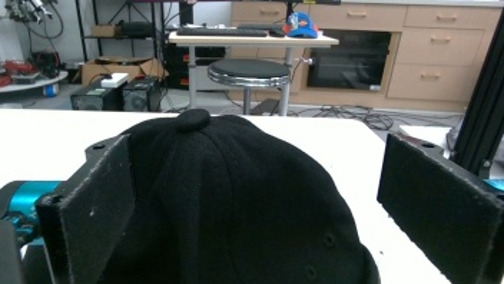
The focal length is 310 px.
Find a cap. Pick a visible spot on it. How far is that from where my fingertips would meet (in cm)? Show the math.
Where the fingertips would meet: pixel (249, 156), depth ~ 11.2 cm
Cap: pixel (299, 27), depth ~ 158.7 cm
Ahead = object depth - fingertip depth = 158.7 - 11.2 = 147.5 cm
Right of the fingertips ~ 37.4 cm
Down from the fingertips ~ -57.0 cm
Distance = sqrt(ahead**2 + right**2 + down**2) = sqrt(147.5**2 + 37.4**2 + (-57.0)**2) = 162.5 cm
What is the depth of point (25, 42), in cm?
312.1
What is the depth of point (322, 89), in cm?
270.2
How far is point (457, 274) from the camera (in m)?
0.071
